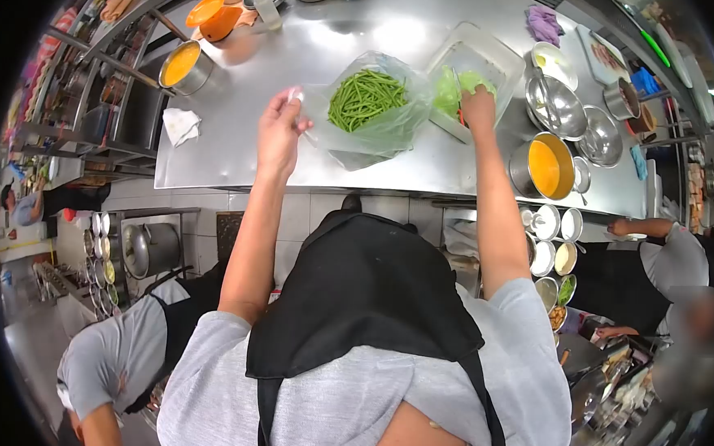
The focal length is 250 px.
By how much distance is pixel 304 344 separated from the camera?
18.8cm

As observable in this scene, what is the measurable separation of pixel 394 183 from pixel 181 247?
1.48 metres

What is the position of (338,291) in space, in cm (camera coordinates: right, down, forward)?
(-2.0, 7.2, 25.7)

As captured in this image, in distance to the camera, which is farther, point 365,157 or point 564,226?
point 564,226

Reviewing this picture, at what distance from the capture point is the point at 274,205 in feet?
1.21

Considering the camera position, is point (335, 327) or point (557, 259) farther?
point (557, 259)

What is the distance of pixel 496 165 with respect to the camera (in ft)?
1.31

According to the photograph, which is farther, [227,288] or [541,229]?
[541,229]

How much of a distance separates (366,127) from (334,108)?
16.3 centimetres

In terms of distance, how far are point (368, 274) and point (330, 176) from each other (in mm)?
515

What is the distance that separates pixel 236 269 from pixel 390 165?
1.653ft

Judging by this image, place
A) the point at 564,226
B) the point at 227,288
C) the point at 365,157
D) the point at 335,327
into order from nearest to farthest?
the point at 335,327 → the point at 227,288 → the point at 365,157 → the point at 564,226

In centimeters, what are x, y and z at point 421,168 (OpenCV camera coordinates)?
(18.0, -15.5, 67.4)

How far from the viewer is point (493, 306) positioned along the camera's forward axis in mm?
293

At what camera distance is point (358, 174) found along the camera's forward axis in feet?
2.41

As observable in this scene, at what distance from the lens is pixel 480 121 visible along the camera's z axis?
16.48 inches

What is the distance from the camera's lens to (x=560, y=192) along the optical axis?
55.4 centimetres

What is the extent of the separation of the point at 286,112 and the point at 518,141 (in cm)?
68.6

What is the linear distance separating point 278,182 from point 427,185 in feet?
1.49

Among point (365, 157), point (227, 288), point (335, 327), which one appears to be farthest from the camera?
point (365, 157)

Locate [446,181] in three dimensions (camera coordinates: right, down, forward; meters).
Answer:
(0.248, -0.118, 0.662)

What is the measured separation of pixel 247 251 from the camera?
361 mm

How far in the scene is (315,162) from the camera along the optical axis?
712mm
